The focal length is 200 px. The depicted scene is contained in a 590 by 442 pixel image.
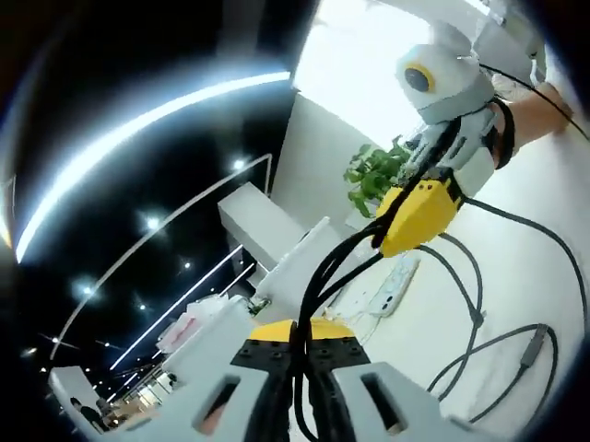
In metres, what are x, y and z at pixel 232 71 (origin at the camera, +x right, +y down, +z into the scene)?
(-0.824, -1.827, 1.674)

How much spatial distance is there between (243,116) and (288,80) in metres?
0.891

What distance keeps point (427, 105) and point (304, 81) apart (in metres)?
2.982

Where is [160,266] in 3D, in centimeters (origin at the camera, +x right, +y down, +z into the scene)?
(-282.4, 84.4, 308.3)

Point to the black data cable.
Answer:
(325, 273)

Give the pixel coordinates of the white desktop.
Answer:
[530, 262]

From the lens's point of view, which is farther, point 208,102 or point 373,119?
point 373,119

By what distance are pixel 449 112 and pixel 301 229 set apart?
3.143 meters

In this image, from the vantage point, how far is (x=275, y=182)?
434.7 cm

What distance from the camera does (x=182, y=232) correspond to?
312.1 centimetres

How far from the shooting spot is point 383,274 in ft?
1.555

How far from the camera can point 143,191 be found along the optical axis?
1884 mm

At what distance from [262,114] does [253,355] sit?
3.146 m

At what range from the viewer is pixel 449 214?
91 mm

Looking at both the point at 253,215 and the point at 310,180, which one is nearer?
the point at 253,215

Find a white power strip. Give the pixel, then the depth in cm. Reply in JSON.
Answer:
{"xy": [392, 290], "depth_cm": 33.3}

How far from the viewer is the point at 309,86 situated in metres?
2.329

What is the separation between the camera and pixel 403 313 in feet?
0.865

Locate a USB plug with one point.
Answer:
(535, 345)

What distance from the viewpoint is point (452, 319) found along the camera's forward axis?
157 mm

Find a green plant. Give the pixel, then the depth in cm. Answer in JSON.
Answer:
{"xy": [376, 175], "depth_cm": 74.5}

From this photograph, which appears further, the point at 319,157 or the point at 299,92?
the point at 319,157
